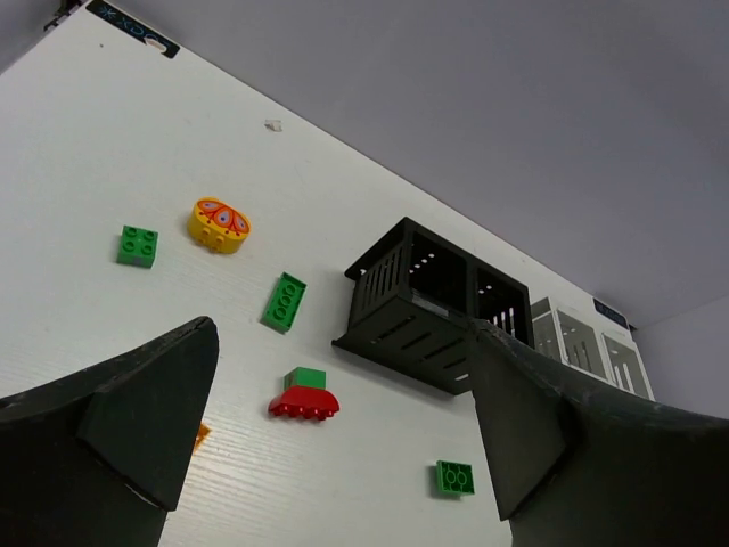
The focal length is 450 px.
Prompt: If this image loads line by line from the top down, which of the green lego seen at (x=138, y=245) or the red arched lego seen at (x=304, y=401) appears on screen first?
Options: the green lego | the red arched lego
Response: the green lego

Prompt: Which direction, right or left, must x grow across the image so that the small lime plastic brick seen at (x=453, y=475) gets a larger x than the green lego seen at (x=138, y=245)?
Options: left | right
Response: right

Prompt: If y counts upward from the bottom of the image, does min(y of the red arched lego seen at (x=304, y=401), y of the green lego seen at (x=138, y=245)) equal the y of the red arched lego seen at (x=304, y=401)?
Options: no | yes
Response: yes

Prompt: After turning the image 90 degrees clockwise, is the green lego seen at (x=138, y=245) above or below the small lime plastic brick seen at (x=453, y=475)?
Options: above | below
Response: above

